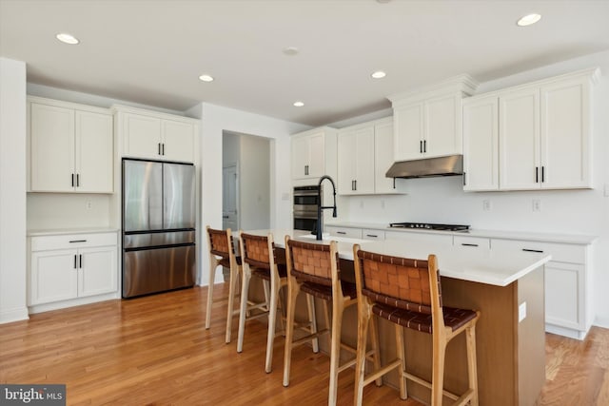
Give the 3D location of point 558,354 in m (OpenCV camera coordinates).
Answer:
(1.98, 1.18, 2.54)

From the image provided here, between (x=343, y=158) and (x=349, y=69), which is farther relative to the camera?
(x=343, y=158)

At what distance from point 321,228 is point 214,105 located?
2.98m

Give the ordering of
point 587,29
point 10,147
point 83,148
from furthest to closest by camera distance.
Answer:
point 83,148
point 10,147
point 587,29

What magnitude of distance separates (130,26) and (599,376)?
14.1 ft

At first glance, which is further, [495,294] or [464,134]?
[464,134]

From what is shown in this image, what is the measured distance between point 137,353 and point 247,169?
482 cm

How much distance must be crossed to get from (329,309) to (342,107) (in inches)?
131

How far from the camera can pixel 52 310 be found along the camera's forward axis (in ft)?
11.8

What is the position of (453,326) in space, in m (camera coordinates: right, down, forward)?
(0.66, 0.54, 1.43)

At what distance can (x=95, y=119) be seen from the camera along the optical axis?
4051 millimetres

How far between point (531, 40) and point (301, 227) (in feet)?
12.3

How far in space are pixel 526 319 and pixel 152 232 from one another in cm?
395

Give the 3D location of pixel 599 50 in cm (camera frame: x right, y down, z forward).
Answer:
(277, -143, 305)

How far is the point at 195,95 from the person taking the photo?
14.1 feet

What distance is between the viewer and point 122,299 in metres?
4.00

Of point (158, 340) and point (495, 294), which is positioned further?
point (158, 340)

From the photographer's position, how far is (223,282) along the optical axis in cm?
475

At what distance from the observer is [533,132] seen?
3.18m

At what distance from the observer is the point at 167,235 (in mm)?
4250

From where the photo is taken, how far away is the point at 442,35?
274 centimetres

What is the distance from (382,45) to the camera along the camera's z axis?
2.91 metres

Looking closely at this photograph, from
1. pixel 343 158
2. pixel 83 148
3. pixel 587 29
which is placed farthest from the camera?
pixel 343 158
